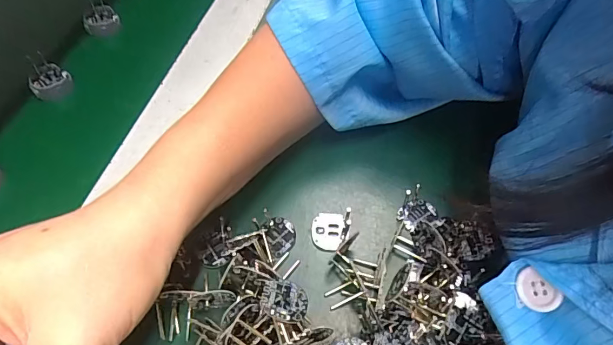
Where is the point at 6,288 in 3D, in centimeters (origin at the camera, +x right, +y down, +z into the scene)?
(-9.8, 3.8, 13.9)

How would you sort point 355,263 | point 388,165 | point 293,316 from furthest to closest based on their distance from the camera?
point 388,165 > point 355,263 > point 293,316

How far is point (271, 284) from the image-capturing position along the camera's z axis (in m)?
0.212

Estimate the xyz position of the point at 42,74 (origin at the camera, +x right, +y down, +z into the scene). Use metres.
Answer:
(-0.207, -0.077, 0.334)

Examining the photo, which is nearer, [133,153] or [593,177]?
[593,177]

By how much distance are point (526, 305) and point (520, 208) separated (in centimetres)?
4.6

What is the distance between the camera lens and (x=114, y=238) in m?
0.160

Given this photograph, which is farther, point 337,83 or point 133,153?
point 133,153

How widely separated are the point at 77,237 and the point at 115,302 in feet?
0.090

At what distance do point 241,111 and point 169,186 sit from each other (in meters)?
0.057

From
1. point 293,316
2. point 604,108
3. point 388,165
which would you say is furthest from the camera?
point 388,165

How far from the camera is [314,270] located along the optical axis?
9.71 inches

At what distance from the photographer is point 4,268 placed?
14.1 cm

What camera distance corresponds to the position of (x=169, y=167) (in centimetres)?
18.8

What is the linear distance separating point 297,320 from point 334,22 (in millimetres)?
158

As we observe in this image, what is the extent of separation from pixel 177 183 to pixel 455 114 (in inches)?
7.47

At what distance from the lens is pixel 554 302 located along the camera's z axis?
186 mm

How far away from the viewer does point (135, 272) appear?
6.31 inches

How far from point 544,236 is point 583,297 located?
37mm

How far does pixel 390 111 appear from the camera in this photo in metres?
0.287

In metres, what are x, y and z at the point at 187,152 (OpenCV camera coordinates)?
(-0.054, -0.009, 0.195)

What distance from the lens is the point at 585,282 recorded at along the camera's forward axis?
170 mm

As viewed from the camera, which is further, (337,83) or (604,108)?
(337,83)
